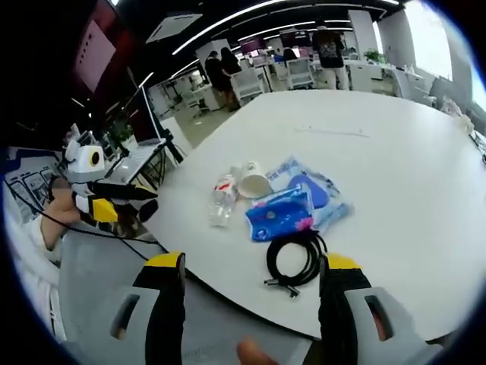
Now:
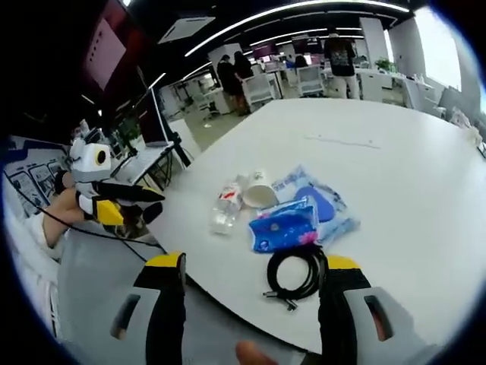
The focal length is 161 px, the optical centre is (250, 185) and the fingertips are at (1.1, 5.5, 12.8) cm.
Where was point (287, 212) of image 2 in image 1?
[282, 200]
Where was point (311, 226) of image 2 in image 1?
[306, 212]
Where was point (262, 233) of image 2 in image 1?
[259, 222]
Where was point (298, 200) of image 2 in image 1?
[292, 188]
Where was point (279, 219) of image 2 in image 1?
[275, 207]
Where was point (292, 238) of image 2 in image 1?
[289, 225]
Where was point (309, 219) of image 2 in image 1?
[304, 205]
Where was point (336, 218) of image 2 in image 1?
[330, 204]
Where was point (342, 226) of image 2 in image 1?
[337, 211]
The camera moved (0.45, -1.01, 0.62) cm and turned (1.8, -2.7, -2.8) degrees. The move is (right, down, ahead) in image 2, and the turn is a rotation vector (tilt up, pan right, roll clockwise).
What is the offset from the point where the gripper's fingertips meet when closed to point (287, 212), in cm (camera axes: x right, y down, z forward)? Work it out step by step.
In image 1: (282, 200)
Lens distortion: small
Corrected for the turn = (282, 200) rotated by (-1.8, 2.7, 2.8) degrees = (289, 207)
Disparity in y = 207 - 212 = -5 px, too small to triangulate
Depth by eye ≈ 30.7 cm
Right of the camera ≈ 7.3 cm
Down from the camera ≈ 5.3 cm
From the fingertips = (right, down, depth) - fingertips = (7.3, 5.3, 30.7) - (1.1, 5.5, 12.8) = (6.2, -0.2, 17.9) cm
Between the fingers? no
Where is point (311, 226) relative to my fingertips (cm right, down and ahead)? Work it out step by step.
In image 1: (306, 212)
Lens distortion: small
Corrected for the turn = (306, 212) rotated by (-1.8, 2.7, 2.8) degrees = (313, 221)
Disparity in y = 221 - 226 = -5 px, too small to triangulate
Depth by eye ≈ 27.9 cm
Right of the camera ≈ 11.4 cm
Down from the camera ≈ 7.6 cm
From the fingertips = (right, down, depth) - fingertips = (11.4, 7.6, 27.9) - (1.1, 5.5, 12.8) = (10.3, 2.1, 15.1) cm
Between the fingers? no
